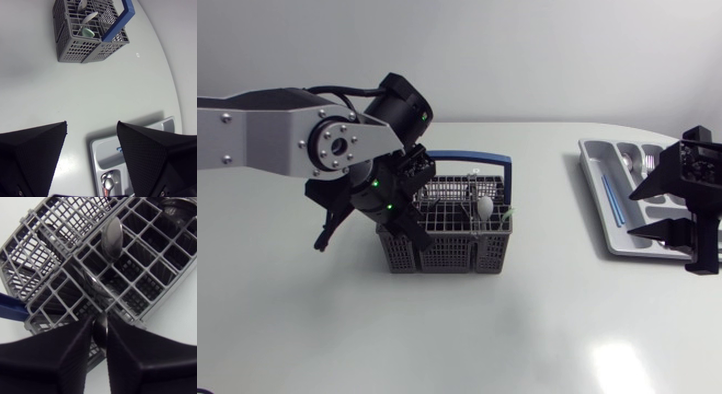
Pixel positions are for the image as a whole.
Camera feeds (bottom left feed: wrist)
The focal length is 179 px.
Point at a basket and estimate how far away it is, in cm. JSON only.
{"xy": [169, 265], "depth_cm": 11.5}
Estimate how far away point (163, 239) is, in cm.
12.5
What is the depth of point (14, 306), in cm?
12.9
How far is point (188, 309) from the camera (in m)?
0.210
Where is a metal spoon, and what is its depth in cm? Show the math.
Pixel: (111, 235)
Opposite edges: (101, 239), (122, 239)
Span in pixels = 122 − 101 = 21 px
Real span ≈ 1.4 cm
Distance from the camera = focal length × real span ÷ span in pixels = 179 × 1.4 ÷ 21 = 11.9 cm
